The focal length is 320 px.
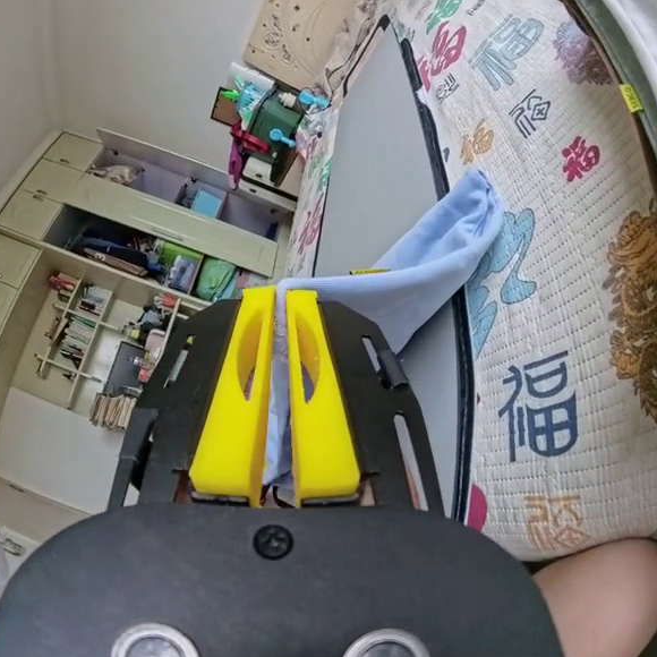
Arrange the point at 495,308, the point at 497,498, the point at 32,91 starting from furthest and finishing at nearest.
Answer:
the point at 32,91 > the point at 495,308 > the point at 497,498

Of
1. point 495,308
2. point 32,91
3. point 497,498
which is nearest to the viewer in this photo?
point 497,498

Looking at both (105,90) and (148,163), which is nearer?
(105,90)

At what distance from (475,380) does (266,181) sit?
2.403 metres

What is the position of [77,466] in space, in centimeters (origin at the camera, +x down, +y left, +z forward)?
(137.8, 227.9, 226.6)

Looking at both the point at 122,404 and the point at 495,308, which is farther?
the point at 122,404

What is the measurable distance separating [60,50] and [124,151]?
1.229m

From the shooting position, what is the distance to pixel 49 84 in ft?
5.377

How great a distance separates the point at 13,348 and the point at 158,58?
2.870 metres

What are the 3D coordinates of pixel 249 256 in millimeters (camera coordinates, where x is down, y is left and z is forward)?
(-684, 743, 2929)

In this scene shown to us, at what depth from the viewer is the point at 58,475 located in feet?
7.074

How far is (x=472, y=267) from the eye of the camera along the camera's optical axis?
0.340m

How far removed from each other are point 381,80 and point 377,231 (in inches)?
23.78

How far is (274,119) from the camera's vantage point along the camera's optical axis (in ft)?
6.143

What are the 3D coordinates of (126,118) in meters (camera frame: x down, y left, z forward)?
(-1.938, 1.823, 2.153)

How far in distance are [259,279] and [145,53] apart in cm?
222.6

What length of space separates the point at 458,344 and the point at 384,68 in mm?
926

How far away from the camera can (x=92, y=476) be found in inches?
91.13

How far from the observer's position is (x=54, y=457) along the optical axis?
7.143 feet

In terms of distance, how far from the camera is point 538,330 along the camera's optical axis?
0.265 meters

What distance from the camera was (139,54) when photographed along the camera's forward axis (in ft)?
5.260

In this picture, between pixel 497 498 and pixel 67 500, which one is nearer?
pixel 497 498

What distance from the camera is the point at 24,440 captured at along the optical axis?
205.7 cm
